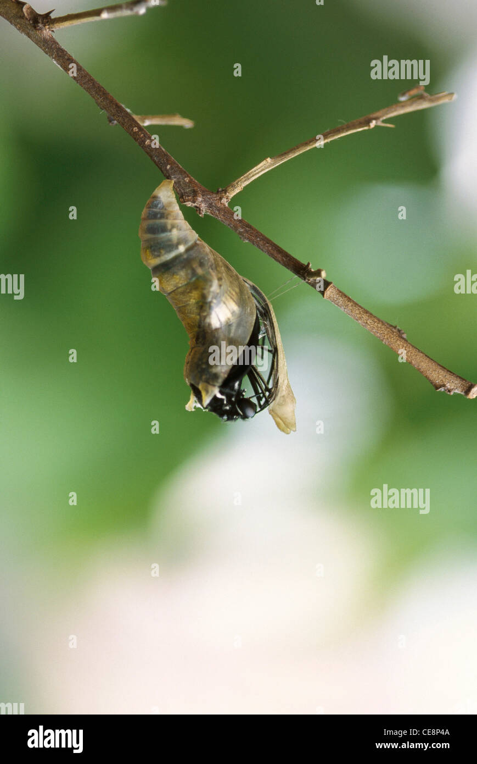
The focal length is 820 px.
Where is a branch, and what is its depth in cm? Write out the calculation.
Pixel: (338, 133)
Opposite edges: (219, 189), (453, 95)
Apparent span = √((453 − 219)² + (189 − 95)²) = 252 px
Real span ≈ 3.2 cm
Distance from the camera = focal length × real span ÷ apparent span = 820 × 3.2 ÷ 252 = 10.4 cm
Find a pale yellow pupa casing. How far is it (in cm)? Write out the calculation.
Pixel: (205, 299)
Opposite edges: (150, 196), (283, 430)
Apparent span = √((283 − 150)² + (430 − 196)²) = 269 px
Real span ≈ 3.7 cm
Distance from the camera = focal length × real span ÷ apparent span = 820 × 3.7 ÷ 269 = 11.3 cm
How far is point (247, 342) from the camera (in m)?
0.116
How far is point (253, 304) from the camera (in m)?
0.117
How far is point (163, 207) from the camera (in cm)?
11.2
